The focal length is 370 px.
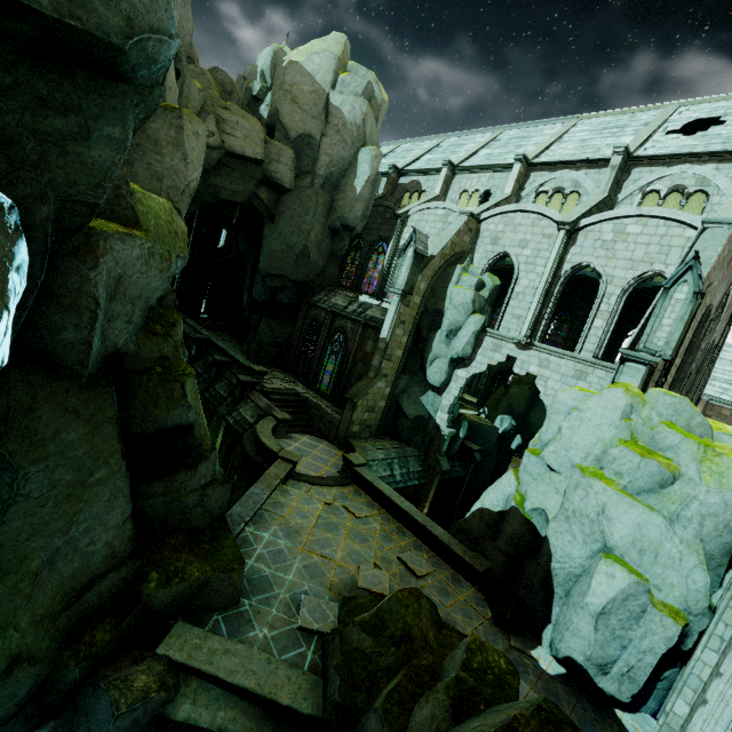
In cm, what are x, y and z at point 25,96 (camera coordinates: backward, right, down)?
(-456, -424, -335)

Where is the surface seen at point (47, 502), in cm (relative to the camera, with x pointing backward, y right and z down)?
(-652, -567, 243)

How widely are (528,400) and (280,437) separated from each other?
73.6 ft

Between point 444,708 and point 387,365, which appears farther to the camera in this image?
point 387,365

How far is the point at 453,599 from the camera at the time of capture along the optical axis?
12.1 metres

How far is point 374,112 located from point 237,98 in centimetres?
944

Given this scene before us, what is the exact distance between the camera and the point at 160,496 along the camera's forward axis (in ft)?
29.5

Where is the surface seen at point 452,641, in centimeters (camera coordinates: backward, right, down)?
(-835, 197, 628)

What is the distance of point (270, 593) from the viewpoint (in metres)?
9.99

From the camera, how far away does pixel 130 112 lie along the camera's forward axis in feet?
18.6

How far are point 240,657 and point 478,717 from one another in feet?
17.9

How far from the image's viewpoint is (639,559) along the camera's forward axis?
31.7 feet

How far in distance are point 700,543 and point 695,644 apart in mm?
2751

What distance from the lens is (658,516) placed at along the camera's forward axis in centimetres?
965

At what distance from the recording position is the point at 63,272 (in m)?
6.38

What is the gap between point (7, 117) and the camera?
452cm

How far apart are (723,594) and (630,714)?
4.17 meters

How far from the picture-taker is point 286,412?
22.4 meters

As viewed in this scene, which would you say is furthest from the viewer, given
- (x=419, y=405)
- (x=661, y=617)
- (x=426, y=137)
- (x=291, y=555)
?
(x=426, y=137)

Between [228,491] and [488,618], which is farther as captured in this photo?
[488,618]

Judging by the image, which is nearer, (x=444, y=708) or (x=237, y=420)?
(x=444, y=708)

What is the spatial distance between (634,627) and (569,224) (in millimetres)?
16729

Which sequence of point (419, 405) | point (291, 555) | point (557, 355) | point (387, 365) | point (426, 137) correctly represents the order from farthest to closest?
point (426, 137), point (419, 405), point (387, 365), point (557, 355), point (291, 555)
